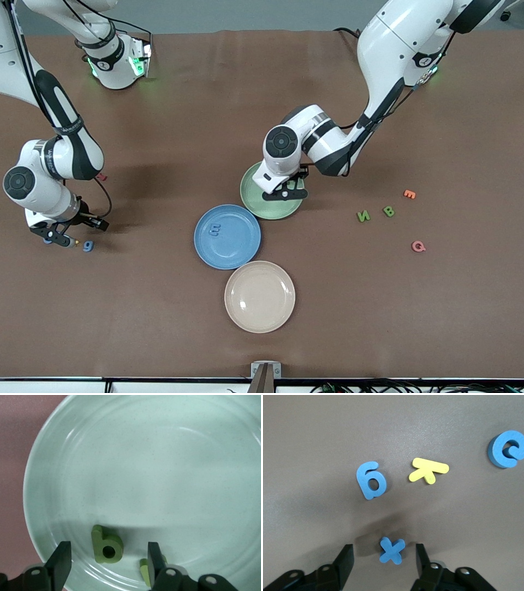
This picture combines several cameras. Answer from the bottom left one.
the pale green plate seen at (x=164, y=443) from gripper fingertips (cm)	9.7
